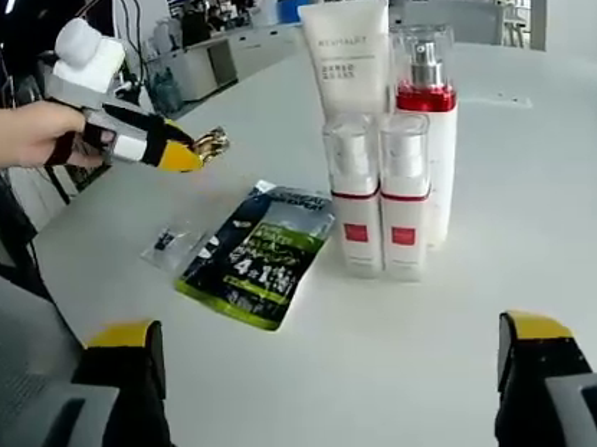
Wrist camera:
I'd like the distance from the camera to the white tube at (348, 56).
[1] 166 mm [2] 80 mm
[1] 166 mm
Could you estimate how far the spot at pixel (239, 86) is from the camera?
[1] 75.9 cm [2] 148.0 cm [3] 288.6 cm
[1] 75.9 cm
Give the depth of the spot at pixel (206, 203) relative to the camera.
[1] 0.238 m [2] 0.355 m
[2] 0.355 m
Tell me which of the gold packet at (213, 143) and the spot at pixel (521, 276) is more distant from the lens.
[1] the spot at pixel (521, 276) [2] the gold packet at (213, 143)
[2] the gold packet at (213, 143)
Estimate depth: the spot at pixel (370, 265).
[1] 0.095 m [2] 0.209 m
[2] 0.209 m
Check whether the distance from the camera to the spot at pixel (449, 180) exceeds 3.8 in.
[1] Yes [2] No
[1] Yes
